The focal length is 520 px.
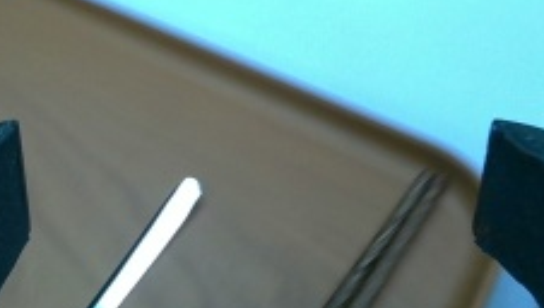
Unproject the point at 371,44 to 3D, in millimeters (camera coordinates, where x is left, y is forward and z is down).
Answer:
(-47, 254, -53)

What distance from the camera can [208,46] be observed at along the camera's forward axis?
0.23m

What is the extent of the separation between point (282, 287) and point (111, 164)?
8.4 centimetres

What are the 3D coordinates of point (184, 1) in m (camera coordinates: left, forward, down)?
(0.049, 0.279, -0.084)

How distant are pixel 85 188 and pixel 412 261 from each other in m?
0.12

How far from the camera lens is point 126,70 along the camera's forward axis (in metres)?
0.24

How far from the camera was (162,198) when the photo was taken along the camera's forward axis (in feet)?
0.64

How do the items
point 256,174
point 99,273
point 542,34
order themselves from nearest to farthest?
point 99,273, point 256,174, point 542,34

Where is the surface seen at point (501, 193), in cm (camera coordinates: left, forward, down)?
(-3.9, 9.6, 0.7)

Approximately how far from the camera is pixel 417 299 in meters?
0.17

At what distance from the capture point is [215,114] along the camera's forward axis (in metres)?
0.22

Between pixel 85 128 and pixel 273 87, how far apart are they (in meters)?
0.08

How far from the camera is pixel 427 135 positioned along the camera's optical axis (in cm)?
21.8

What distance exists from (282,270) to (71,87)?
0.430 feet

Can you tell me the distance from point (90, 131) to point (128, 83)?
0.03 m

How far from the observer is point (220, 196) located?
0.646ft

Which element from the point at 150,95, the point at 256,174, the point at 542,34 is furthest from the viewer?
the point at 542,34

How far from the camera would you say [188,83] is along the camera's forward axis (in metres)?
0.23

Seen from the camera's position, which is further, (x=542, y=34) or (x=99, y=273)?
(x=542, y=34)

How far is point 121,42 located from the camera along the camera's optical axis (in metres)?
0.25

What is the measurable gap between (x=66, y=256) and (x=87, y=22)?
5.34 inches

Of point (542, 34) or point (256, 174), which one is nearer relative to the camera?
point (256, 174)

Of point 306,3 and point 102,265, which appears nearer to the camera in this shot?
point 102,265
